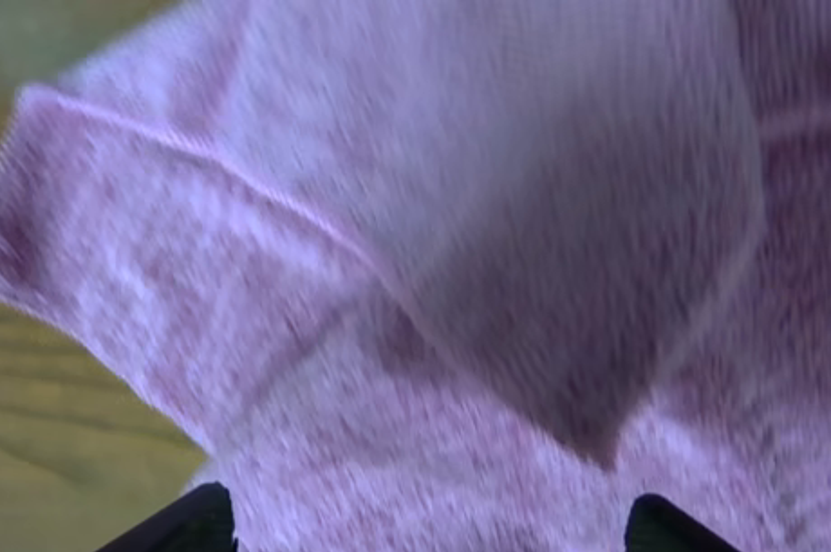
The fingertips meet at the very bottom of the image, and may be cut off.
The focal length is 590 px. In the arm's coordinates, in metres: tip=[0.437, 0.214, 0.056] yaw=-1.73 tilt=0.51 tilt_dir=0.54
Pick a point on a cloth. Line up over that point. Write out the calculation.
Cloth: pixel (519, 262)
Where the gripper would land: (502, 452)
Error right in the picture ≈ 0.005 m
Error up in the picture ≈ 0.046 m
Picture right, in the arm's axes = (cos(yaw), sin(yaw)) = (cos(-1.73), sin(-1.73)) = (-0.159, -0.987)
Picture up, in the arm's axes = (-sin(yaw), cos(yaw)) = (0.987, -0.159)
Move = error right * picture right + error up * picture up = 0.005 * (-0.159, -0.987) + 0.046 * (0.987, -0.159) = (0.045, -0.012) m
Goal = tip + move = (0.437, 0.214) + (0.045, -0.012) = (0.482, 0.202) m
Length of the move = sqrt(0.045^2 + (-0.012)^2) = 0.047 m
Lined up already (within 0.02 m)? 0.047 >= 0.02, so no
